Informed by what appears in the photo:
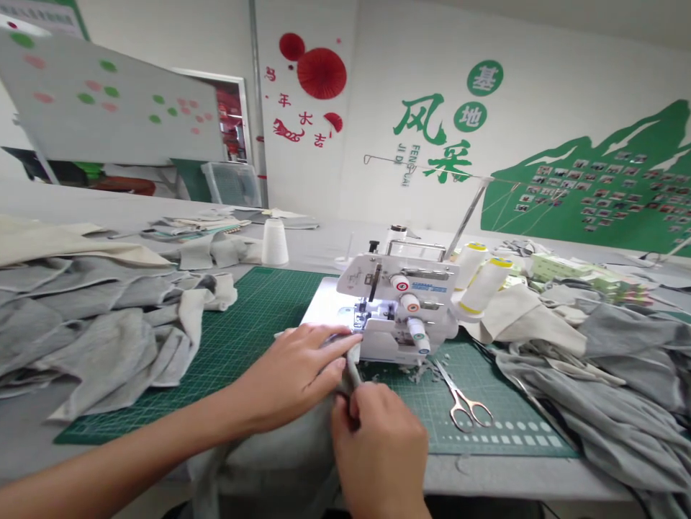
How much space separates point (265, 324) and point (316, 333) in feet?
0.765

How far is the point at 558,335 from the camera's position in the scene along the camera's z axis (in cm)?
36.4

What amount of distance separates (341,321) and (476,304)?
0.203 meters

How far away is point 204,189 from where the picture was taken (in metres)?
2.569

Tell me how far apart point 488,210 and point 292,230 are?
2679mm

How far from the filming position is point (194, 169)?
235.3 cm

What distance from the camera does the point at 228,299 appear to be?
52.9 cm

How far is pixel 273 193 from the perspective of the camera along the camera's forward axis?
3338mm

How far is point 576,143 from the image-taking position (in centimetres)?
231.9

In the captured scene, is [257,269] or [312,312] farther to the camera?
[257,269]

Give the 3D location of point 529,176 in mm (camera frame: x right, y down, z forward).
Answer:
(2361, -1416, 2557)

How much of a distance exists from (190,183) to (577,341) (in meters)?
3.158

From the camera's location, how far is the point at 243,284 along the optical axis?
23.32 inches

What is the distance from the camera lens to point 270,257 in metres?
0.680

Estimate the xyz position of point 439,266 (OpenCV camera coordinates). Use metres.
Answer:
(0.129, 0.013, 0.292)

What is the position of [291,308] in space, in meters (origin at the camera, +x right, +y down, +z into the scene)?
(-0.116, 0.145, 0.516)

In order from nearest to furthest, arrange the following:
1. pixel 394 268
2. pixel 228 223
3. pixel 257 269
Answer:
pixel 394 268, pixel 257 269, pixel 228 223

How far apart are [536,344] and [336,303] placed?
410mm

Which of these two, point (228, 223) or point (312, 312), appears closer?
point (312, 312)

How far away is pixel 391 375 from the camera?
1.168 feet

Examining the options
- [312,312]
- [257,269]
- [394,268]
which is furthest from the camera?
[257,269]

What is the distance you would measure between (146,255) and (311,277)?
356mm

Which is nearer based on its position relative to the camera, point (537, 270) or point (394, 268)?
point (394, 268)
